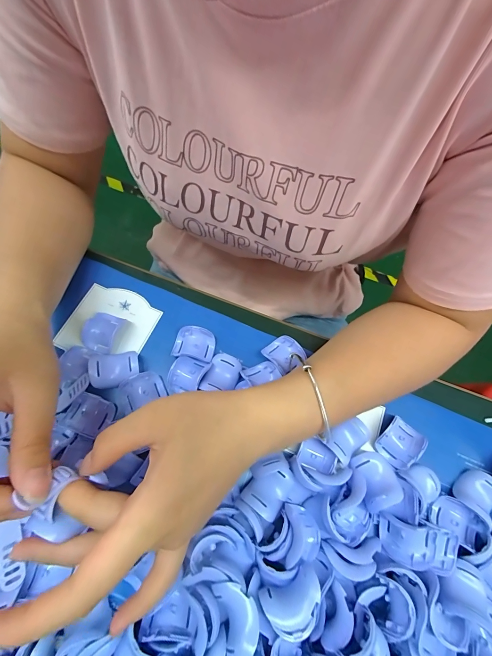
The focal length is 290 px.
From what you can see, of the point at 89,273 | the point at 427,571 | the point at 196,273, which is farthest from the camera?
the point at 196,273

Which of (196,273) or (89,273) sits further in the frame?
(196,273)

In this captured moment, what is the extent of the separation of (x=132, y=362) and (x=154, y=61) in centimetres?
21.0

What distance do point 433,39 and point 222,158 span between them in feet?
0.40

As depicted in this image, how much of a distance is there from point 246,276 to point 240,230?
0.12 meters

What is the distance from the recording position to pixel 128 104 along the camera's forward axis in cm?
19.2

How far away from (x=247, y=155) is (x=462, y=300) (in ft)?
0.61

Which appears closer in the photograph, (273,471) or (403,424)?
(273,471)

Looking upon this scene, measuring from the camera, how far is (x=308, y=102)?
0.523 ft

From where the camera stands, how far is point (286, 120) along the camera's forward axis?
16.9 centimetres

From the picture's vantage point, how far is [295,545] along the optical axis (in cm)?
19.6

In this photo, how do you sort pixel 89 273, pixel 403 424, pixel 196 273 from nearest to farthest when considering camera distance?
pixel 403 424
pixel 89 273
pixel 196 273

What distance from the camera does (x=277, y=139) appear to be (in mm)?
177

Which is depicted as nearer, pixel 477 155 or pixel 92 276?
pixel 477 155

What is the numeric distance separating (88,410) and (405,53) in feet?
1.01

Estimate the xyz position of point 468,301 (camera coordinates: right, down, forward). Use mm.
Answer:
(166, -19, 214)

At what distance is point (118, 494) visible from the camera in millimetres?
154

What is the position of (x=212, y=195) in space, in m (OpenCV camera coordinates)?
(-0.026, -0.102, 0.221)

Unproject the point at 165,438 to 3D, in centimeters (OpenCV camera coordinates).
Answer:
(-4.3, 5.9, 15.3)

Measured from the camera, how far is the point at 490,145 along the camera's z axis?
0.496ft

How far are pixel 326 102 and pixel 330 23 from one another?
1.18 inches

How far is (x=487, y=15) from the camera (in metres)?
0.12

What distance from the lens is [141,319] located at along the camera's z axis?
285 millimetres
